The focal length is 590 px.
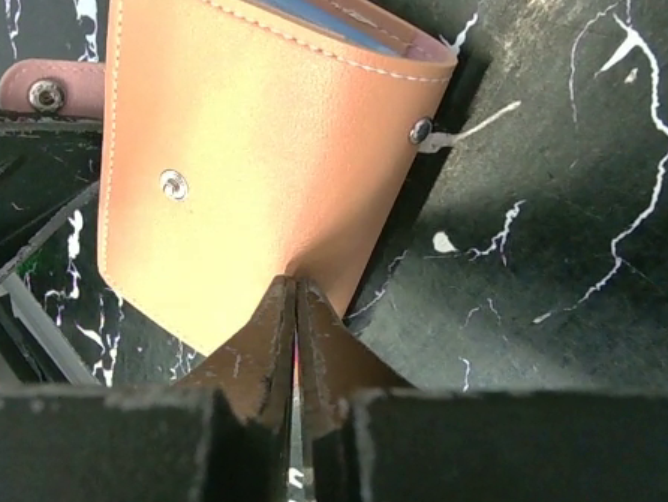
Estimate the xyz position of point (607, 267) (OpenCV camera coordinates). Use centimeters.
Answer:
(5.7, 0.3, 12.6)

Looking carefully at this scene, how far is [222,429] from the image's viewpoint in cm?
4.0

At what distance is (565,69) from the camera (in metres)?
0.12

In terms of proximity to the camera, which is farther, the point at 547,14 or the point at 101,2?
the point at 101,2

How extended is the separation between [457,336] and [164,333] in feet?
0.44

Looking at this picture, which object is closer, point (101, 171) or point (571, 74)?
point (571, 74)

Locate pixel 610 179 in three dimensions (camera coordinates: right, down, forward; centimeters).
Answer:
(5.5, -1.5, 11.9)

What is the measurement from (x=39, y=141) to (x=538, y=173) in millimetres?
128

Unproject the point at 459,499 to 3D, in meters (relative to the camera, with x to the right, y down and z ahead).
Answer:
(0.007, 0.013, 0.032)

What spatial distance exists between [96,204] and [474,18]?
0.577 feet

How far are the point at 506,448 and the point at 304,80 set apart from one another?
98mm

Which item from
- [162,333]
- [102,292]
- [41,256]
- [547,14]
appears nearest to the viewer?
[547,14]

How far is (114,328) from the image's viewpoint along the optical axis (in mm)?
264

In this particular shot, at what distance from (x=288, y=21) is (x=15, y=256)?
110mm

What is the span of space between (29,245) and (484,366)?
0.13m

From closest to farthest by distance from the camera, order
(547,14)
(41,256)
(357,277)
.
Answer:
(547,14), (357,277), (41,256)

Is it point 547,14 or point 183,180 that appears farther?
point 183,180

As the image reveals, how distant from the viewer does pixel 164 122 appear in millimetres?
140

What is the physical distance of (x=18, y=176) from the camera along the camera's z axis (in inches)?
6.17

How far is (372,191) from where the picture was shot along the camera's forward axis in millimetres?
135

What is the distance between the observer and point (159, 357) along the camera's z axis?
0.811 feet

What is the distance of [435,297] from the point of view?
154mm

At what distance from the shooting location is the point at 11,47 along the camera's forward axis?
9.47 inches
